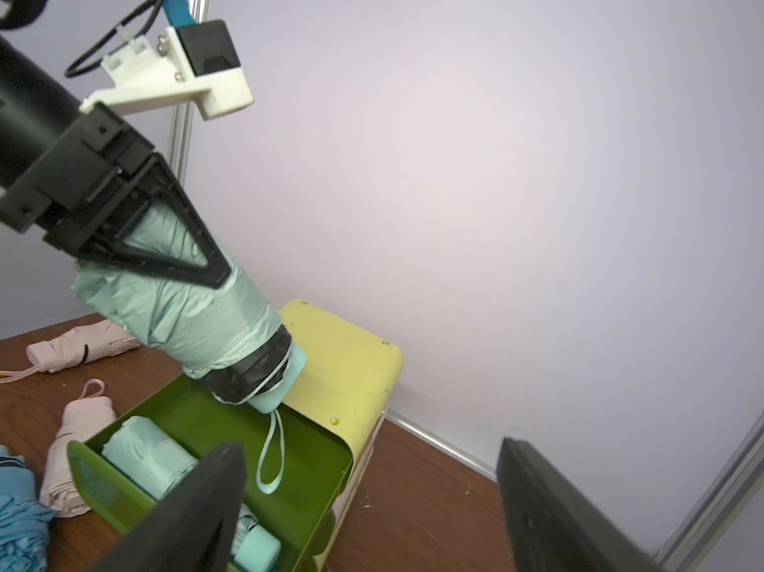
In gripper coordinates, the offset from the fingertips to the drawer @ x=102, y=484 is 19.7 cm left, 17.2 cm down and 10.3 cm forward.
